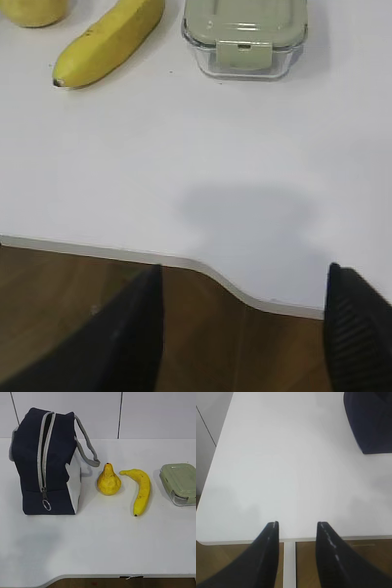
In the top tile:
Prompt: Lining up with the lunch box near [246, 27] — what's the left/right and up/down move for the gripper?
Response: right by 0.009 meters, up by 0.039 meters

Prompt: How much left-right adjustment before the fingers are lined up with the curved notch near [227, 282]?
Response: left by 0.008 meters

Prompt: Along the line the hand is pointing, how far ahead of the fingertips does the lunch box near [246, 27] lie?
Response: 0.314 meters

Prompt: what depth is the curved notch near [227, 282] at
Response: 0.335 meters

